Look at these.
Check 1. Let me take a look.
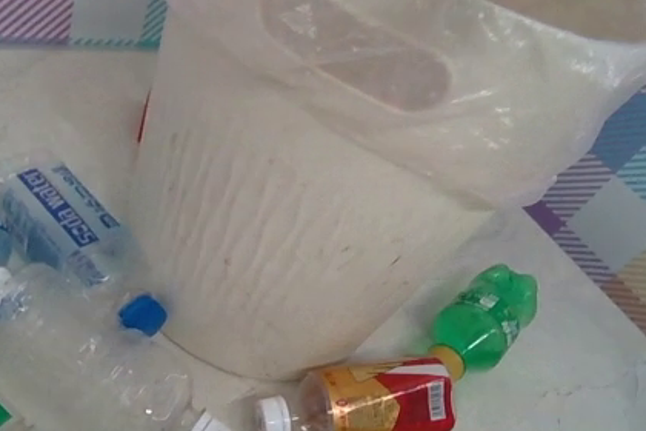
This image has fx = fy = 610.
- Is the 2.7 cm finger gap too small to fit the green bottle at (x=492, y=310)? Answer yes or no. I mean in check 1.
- yes
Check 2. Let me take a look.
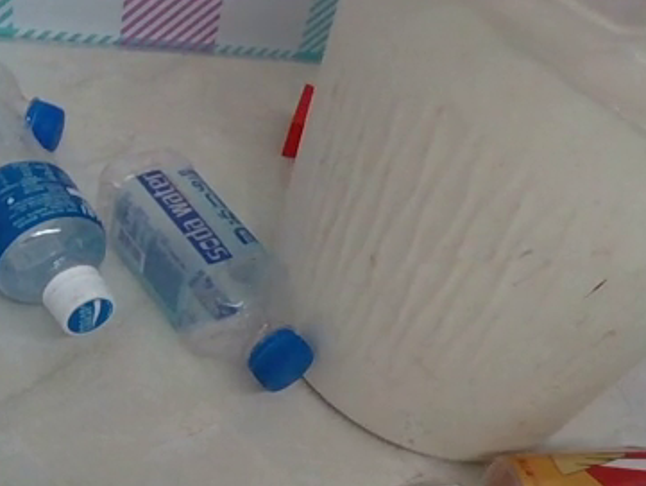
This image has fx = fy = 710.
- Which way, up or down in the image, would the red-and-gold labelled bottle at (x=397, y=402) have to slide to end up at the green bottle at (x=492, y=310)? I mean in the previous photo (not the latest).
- up
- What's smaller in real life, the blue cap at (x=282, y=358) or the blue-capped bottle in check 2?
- the blue cap
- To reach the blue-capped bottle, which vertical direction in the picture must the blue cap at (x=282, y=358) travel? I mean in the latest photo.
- up
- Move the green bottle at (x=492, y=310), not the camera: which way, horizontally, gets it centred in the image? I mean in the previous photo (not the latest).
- left
